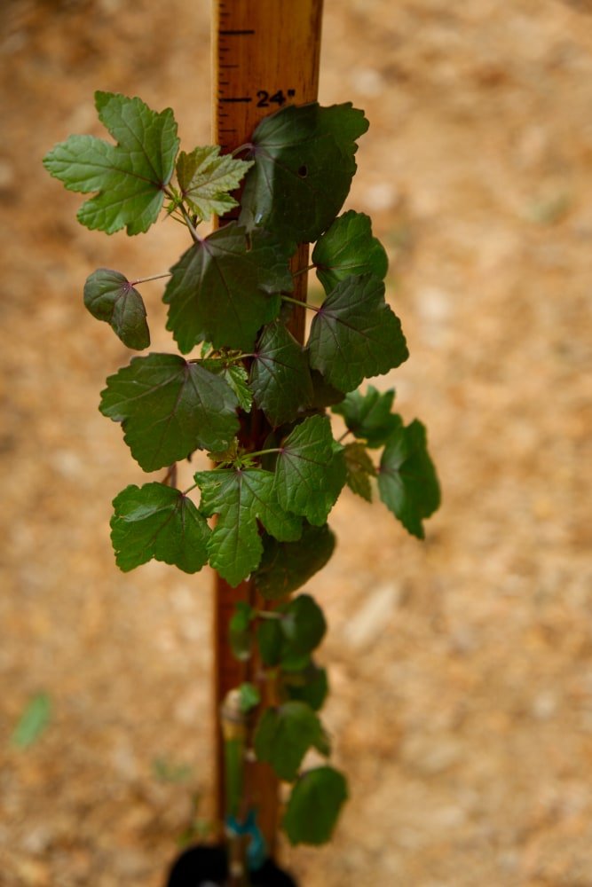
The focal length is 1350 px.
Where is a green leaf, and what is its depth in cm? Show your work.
Position in the image: (120, 165)
Edge pixels: (93, 229), (141, 101)
Apparent size = sqrt((141 - 93)^2 + (229 - 101)^2) = 137 px
Physical size ≈ 5.4 cm
Distance = focal length * physical size / apparent size = 1350 * 5.4 / 137 = 53.2 cm
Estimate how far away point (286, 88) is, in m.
0.580
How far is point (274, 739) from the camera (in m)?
0.727
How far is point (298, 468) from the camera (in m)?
0.580
